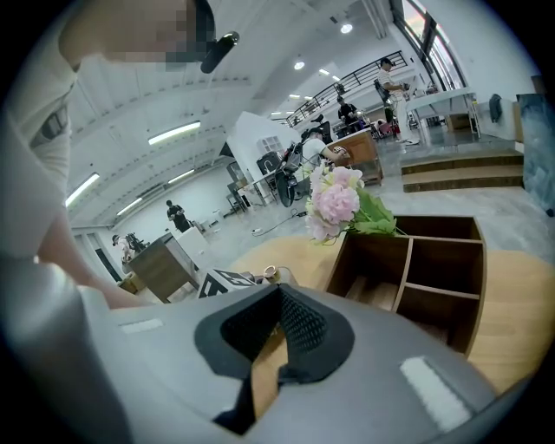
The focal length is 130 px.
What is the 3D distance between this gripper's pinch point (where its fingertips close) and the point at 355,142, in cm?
185.8

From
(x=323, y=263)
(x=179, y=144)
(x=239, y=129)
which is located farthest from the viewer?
(x=239, y=129)

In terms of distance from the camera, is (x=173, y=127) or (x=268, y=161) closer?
(x=173, y=127)

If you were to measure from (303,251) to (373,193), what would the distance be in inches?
59.60

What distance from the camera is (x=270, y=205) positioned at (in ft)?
11.407

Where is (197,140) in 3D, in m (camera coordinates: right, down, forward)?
(-2.266, -2.165, 2.940)

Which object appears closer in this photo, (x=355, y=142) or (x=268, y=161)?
(x=355, y=142)

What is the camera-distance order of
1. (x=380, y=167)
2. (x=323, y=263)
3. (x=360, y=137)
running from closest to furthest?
(x=323, y=263) → (x=360, y=137) → (x=380, y=167)

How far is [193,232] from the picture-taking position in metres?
2.492

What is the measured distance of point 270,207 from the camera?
3.184m

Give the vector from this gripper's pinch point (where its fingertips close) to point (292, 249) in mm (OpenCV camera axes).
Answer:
(49, 44, 313)

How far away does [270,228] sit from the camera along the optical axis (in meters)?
1.981

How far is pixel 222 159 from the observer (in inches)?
178.83

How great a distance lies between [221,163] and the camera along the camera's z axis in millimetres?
4567

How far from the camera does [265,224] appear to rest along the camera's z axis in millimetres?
2266

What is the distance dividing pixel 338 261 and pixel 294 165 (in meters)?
1.306

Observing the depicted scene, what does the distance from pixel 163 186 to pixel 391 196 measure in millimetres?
6236

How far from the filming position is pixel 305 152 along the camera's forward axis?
4.316ft

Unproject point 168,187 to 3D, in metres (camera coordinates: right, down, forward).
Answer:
(-4.131, -1.183, 3.952)

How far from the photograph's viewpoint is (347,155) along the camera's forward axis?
146.4 cm

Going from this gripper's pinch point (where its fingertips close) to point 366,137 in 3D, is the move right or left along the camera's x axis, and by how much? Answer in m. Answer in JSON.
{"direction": "right", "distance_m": 1.028}

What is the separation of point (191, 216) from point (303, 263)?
5074 millimetres

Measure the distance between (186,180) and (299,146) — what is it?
4620mm

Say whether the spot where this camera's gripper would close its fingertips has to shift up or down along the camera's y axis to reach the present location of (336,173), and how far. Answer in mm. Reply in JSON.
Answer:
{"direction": "up", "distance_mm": 114}

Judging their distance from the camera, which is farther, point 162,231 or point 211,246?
point 162,231

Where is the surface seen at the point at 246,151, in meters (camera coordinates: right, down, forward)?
(-1.026, -2.125, 3.750)

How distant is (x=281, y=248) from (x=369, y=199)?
35.2 cm
